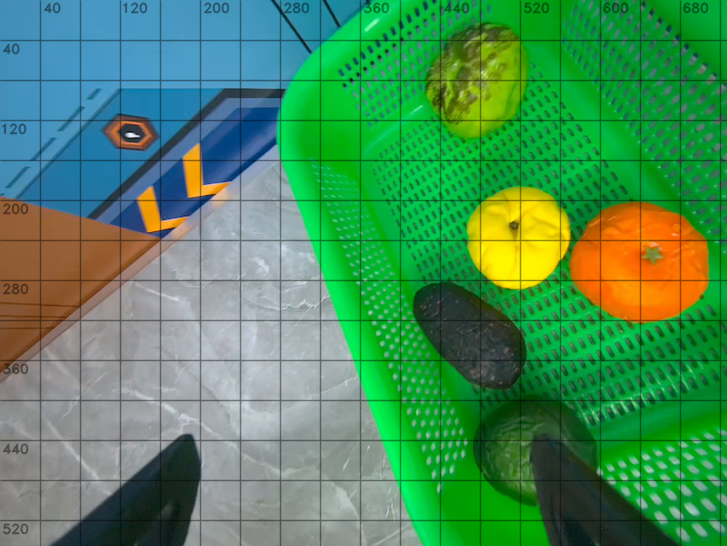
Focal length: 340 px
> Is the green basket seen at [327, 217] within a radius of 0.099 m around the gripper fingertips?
no
